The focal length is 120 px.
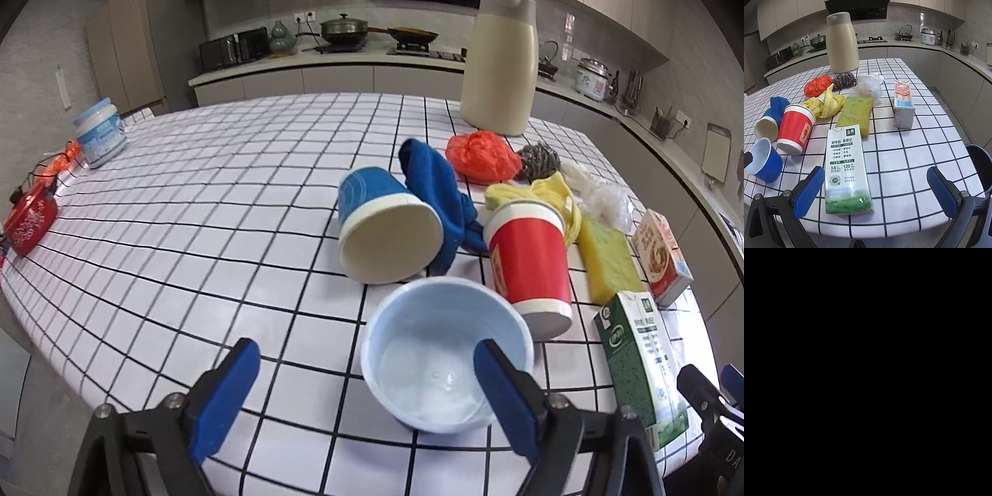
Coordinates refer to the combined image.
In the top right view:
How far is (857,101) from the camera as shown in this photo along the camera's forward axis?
26.3 cm

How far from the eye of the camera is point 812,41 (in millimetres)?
1444

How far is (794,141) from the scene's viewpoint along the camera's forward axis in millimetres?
177

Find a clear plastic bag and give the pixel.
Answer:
(868, 84)

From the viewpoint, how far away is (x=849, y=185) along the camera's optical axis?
125 millimetres

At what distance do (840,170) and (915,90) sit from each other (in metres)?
0.295

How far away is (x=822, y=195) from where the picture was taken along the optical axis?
149 millimetres

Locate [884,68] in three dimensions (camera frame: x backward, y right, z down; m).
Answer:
(-0.460, 0.066, -0.229)

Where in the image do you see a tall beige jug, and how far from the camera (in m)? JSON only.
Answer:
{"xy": [841, 43], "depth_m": 0.376}

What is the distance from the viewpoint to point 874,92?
27.0 cm

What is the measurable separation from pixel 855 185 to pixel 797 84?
529 millimetres

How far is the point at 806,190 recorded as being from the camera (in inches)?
2.95

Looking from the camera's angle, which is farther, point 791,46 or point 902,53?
point 791,46

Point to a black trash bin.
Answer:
(981,168)

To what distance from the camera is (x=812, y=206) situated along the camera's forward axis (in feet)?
0.445

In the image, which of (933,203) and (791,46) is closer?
(933,203)

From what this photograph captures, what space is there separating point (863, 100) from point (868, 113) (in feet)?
0.145

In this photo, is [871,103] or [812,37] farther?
[812,37]

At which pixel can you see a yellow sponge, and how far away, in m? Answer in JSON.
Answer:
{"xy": [856, 114], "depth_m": 0.235}

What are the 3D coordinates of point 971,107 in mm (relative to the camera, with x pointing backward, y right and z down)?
(-1035, 1210, -212)

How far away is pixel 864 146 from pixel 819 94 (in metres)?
0.220

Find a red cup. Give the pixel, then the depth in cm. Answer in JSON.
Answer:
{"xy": [796, 129], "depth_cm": 18.8}
